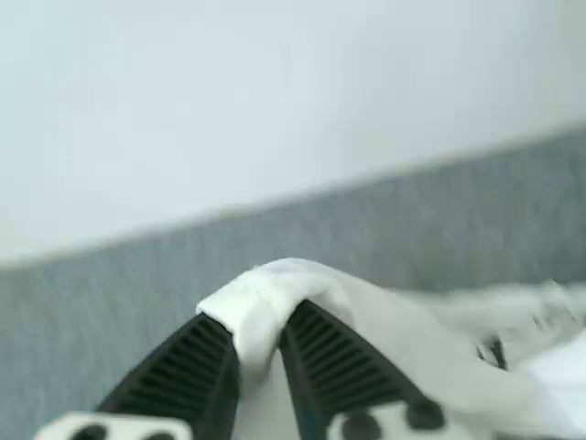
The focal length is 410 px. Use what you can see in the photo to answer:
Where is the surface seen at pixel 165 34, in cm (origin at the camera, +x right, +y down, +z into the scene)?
(-10.6, -15.7, 34.8)

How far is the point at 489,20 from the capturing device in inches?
14.57

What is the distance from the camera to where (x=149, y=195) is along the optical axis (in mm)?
485

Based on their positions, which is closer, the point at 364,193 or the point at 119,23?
the point at 119,23

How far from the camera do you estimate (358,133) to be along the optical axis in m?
0.457

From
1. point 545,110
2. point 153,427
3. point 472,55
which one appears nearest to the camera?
point 153,427

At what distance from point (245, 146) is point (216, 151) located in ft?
0.107

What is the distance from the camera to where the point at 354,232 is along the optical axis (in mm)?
436

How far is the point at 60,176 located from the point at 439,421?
0.472m

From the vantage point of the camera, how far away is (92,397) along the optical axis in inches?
15.35

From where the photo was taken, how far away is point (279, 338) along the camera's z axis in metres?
0.115

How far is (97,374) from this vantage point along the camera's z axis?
1.323 feet

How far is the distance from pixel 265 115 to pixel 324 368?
0.363 metres

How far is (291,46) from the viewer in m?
0.373

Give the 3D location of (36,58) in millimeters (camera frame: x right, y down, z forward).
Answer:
(-215, -137, 348)

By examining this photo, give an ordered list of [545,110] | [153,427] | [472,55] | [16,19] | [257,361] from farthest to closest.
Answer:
[545,110] > [472,55] > [16,19] > [257,361] > [153,427]

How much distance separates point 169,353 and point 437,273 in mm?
338

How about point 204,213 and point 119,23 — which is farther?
point 204,213

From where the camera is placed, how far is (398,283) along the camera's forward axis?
392 mm

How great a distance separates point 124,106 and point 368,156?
0.265 m

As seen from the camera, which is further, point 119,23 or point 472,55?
point 472,55

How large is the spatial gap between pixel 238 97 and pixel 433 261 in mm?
247

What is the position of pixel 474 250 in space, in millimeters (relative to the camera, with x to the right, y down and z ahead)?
(174, 28, 394)
